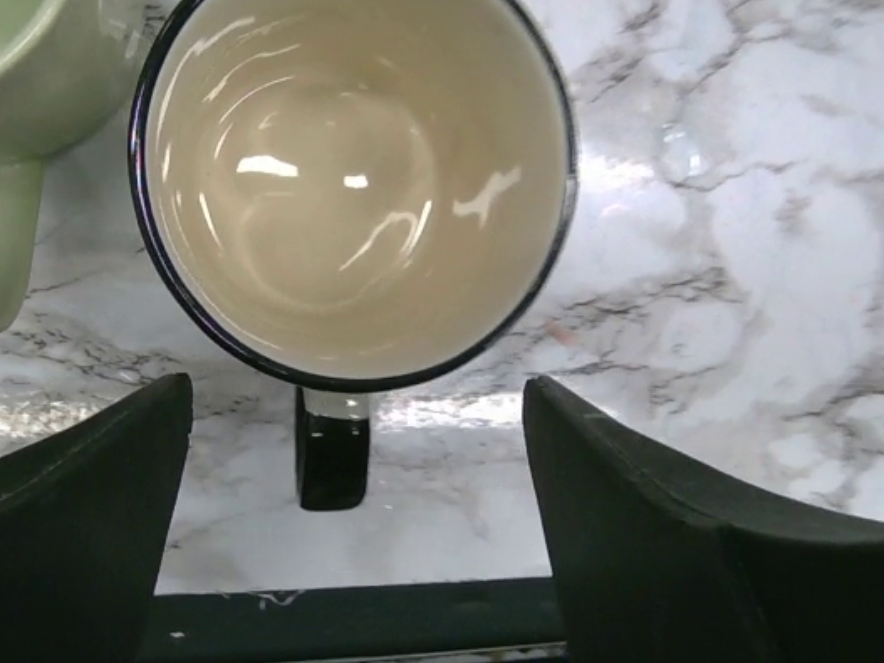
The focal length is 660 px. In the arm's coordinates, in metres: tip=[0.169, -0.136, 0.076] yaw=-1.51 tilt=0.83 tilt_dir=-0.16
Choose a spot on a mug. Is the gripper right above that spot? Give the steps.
Mug: at (354, 145)
Spot straight below the gripper: (355, 394)
Offset right in the picture ≈ 0.010 m
Offset up in the picture ≈ 0.065 m
Picture right, in the arm's axes = (cos(yaw), sin(yaw)) = (cos(-1.51), sin(-1.51)) = (0.061, -0.998)
Picture up, in the arm's axes = (-sin(yaw), cos(yaw)) = (0.998, 0.061)
Move = offset right * picture right + offset up * picture up = 0.010 * (0.061, -0.998) + 0.065 * (0.998, 0.061) = (0.065, -0.006) m
Target = tip + move = (0.169, -0.136) + (0.065, -0.006) = (0.234, -0.142) m
Length of the move = sqrt(0.065^2 + (-0.006)^2) = 0.065 m
Lined up (within 0.02 m)? 0.065 >= 0.02, so no
